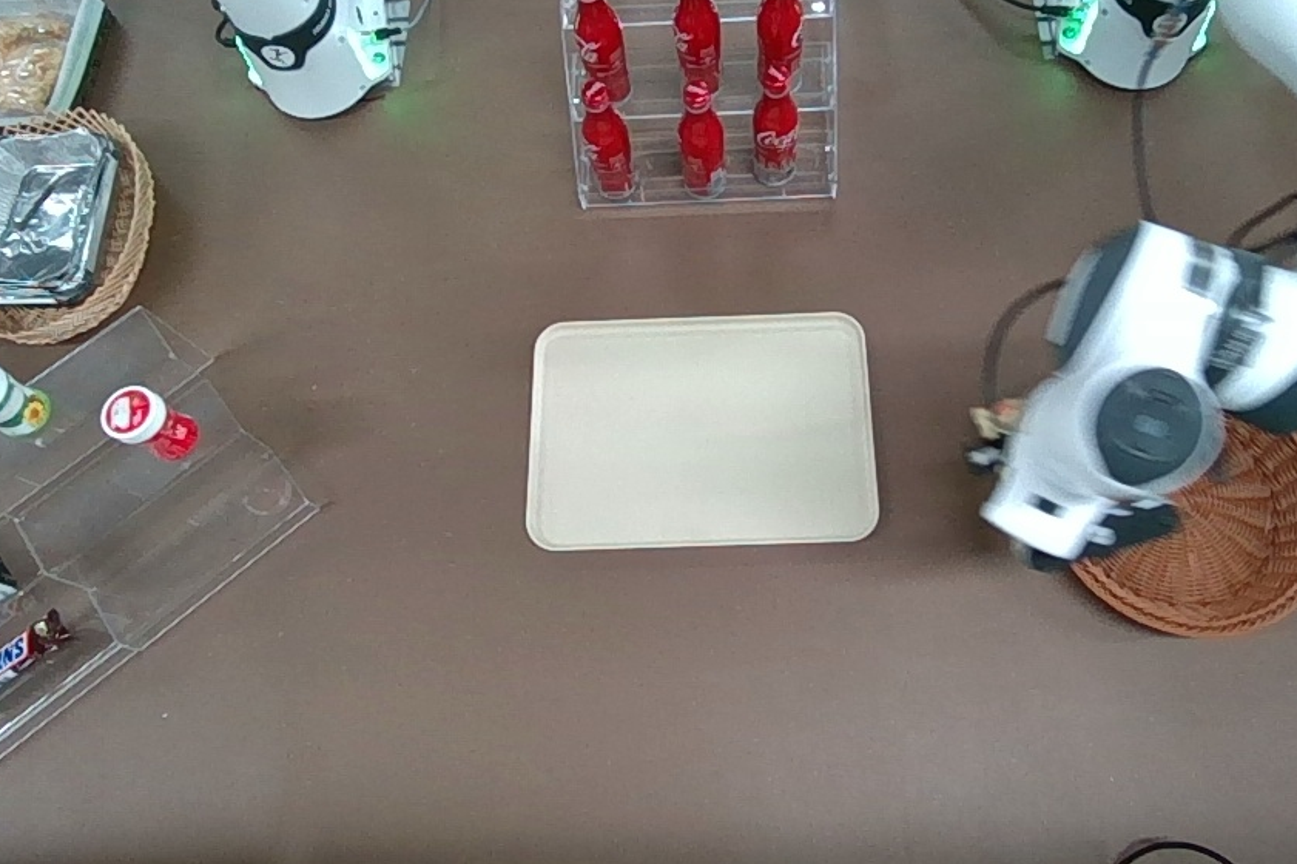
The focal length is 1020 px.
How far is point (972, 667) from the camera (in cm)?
101.3
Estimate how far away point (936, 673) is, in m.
1.012
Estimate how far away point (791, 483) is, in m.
1.088
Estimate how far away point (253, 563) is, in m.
1.085
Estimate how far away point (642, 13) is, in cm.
133.0
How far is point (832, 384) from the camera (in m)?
1.128
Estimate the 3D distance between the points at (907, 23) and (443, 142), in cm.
61.5
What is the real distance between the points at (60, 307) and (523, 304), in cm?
52.9
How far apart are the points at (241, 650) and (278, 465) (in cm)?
19.8
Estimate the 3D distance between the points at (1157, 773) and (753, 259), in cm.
67.6
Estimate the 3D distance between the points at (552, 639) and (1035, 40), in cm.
93.7
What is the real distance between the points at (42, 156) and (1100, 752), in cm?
137.0
